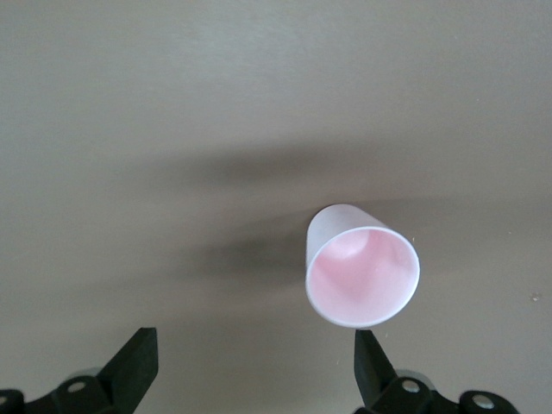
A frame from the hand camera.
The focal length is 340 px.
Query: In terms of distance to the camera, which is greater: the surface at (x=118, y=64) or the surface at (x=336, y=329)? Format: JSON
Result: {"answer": "surface at (x=336, y=329)"}
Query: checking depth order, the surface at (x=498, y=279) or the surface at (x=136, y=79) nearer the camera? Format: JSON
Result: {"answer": "surface at (x=136, y=79)"}
